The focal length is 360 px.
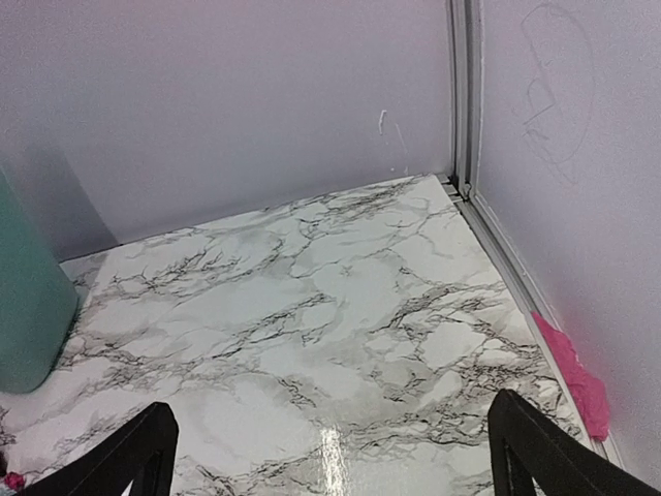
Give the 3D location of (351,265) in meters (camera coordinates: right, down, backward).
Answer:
(0.031, 0.021, -0.377)

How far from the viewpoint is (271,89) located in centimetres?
39.8

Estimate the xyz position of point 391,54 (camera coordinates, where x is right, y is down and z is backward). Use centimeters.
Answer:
(8.4, -23.0, -38.1)

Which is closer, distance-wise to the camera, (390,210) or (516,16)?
(516,16)

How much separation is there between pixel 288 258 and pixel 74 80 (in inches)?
14.35

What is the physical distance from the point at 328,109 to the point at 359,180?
0.373ft

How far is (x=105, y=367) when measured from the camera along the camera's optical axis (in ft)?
1.073

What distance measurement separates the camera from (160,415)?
0.087m

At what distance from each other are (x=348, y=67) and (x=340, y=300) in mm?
270

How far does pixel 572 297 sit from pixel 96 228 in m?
0.642

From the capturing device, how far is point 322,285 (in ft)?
1.189

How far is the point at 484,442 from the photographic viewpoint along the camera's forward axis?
0.214m

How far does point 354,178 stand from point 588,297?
33.3cm

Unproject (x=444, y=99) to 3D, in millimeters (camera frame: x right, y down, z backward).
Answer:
(161, -191, -423)

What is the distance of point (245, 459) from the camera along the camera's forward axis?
240 mm

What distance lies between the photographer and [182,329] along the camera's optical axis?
35.1 centimetres

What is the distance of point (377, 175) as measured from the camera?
488 mm

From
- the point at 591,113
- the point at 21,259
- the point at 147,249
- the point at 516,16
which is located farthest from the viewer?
the point at 147,249

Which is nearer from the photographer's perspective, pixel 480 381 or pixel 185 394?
pixel 480 381

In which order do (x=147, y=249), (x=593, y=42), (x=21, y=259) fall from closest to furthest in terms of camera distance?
(x=593, y=42), (x=21, y=259), (x=147, y=249)

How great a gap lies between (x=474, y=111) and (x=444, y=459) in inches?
15.56

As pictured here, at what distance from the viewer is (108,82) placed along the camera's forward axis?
0.359m

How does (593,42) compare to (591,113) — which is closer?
(593,42)
